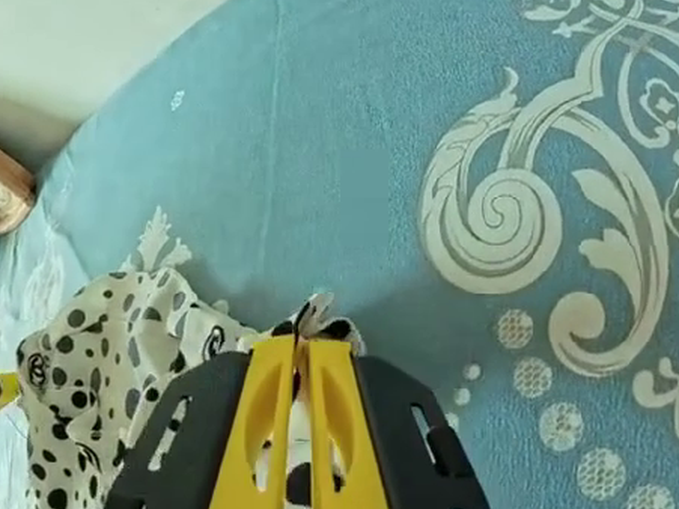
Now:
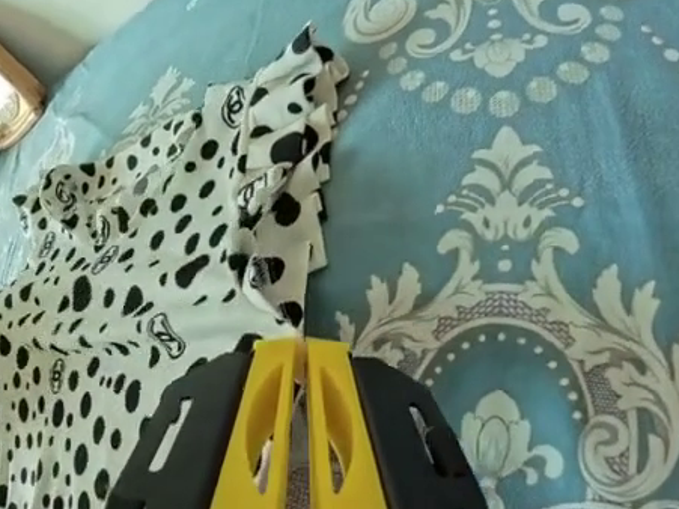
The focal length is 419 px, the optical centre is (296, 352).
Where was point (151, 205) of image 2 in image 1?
hidden
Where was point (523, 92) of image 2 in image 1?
out of view
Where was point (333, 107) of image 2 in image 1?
hidden
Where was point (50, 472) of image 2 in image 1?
out of view
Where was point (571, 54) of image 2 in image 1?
out of view
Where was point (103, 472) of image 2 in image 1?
out of view
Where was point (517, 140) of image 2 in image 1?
out of view
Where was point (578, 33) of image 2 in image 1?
out of view
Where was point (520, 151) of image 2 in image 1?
out of view
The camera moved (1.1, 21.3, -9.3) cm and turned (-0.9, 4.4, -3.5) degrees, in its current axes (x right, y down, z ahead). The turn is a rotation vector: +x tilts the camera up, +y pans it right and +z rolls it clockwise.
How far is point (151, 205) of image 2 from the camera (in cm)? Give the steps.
Match in image 1: hidden, so can't triangulate
Estimated depth ≈ 37.8 cm
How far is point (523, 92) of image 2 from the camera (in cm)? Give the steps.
Match in image 1: out of view, so can't triangulate
Estimated depth ≈ 19.5 cm
